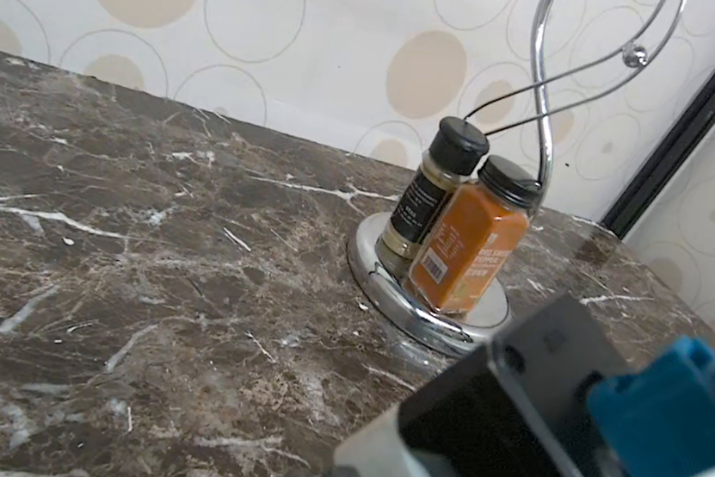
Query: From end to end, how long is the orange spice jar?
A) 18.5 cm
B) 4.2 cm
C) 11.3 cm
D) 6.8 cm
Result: C
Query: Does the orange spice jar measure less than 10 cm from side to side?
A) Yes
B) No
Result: A
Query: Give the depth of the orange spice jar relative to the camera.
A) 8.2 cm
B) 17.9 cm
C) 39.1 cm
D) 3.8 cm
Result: C
